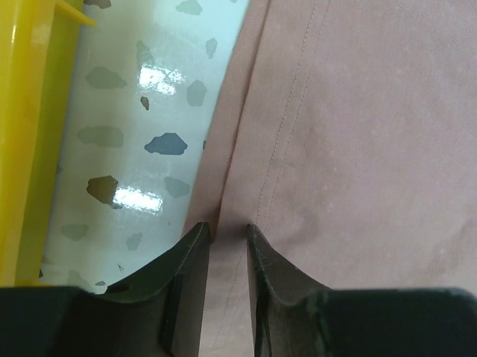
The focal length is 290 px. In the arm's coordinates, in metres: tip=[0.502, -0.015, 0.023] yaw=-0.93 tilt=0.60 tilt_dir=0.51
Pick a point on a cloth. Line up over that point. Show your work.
Cloth: pixel (341, 146)
Spot straight below the gripper: (226, 223)
Error right in the picture ≈ 0.060 m
Error up in the picture ≈ 0.040 m
Picture right, in the arm's axes = (cos(yaw), sin(yaw)) = (cos(-0.93), sin(-0.93)) = (0.598, -0.802)
Picture up, in the arm's axes = (-sin(yaw), cos(yaw)) = (0.802, 0.598)
Move = error right × picture right + error up × picture up = 0.060 × (0.598, -0.802) + 0.040 × (0.802, 0.598) = (0.068, -0.024) m
Goal = tip + move = (0.502, -0.015) + (0.068, -0.024) = (0.570, -0.039) m
Distance to move = √(0.068² + (-0.024)²) = 0.072 m
Already lined up (within 0.02 m)? 0.072 ≥ 0.02, so no
